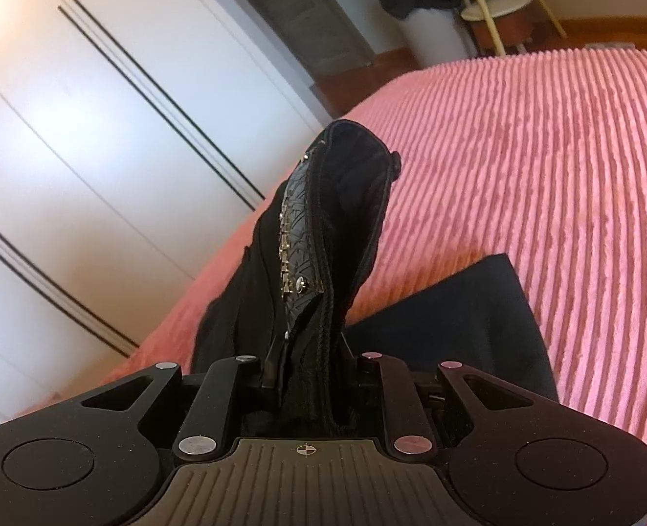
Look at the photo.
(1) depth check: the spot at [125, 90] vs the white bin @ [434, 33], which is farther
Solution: The white bin @ [434, 33] is the more distant one.
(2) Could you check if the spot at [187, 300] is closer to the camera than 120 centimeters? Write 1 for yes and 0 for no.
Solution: 1
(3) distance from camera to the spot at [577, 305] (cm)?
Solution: About 21.8 centimeters.
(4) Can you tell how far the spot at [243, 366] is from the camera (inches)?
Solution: About 3.6 inches.
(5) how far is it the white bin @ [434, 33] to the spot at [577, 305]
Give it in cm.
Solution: They're about 187.1 centimeters apart.
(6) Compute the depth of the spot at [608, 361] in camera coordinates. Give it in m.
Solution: Depth: 0.178 meters.
